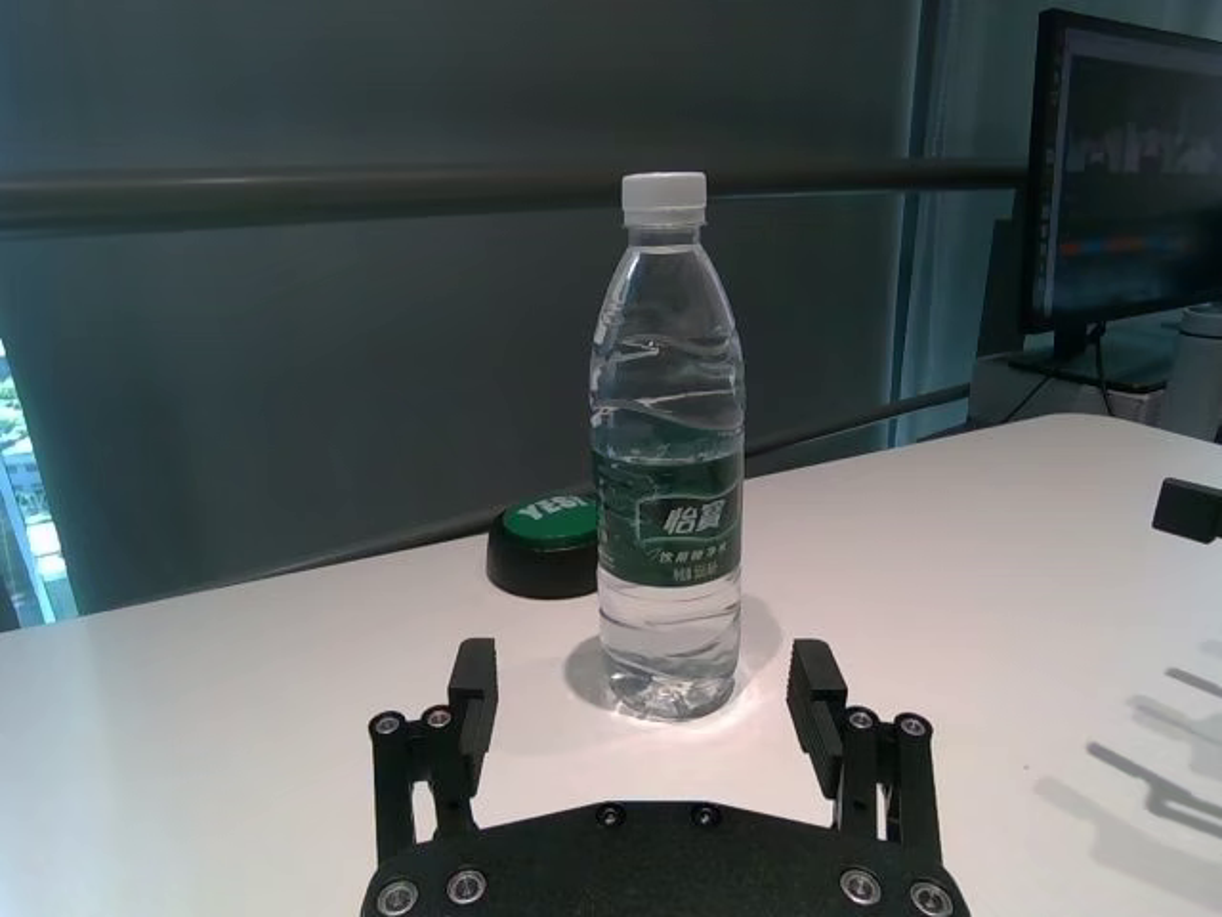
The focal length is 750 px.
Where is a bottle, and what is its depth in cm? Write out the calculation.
Location: (669, 400)
Edge pixels: (667, 174), (667, 719)
Size in the image = 719 − 174 = 545 px
Physical size ≈ 22.2 cm
Depth = focal length × physical size / size in the image = 750 × 22.2 / 545 = 30.6 cm
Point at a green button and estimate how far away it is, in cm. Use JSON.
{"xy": [562, 520], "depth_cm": 43.8}
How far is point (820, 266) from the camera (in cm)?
123.4
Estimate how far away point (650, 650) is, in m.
0.32
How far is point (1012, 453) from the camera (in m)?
0.62
